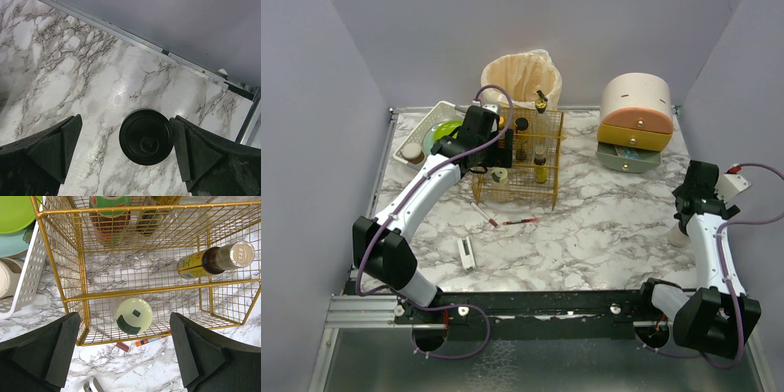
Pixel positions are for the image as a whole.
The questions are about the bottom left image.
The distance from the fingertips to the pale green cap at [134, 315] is 5.2 centimetres.
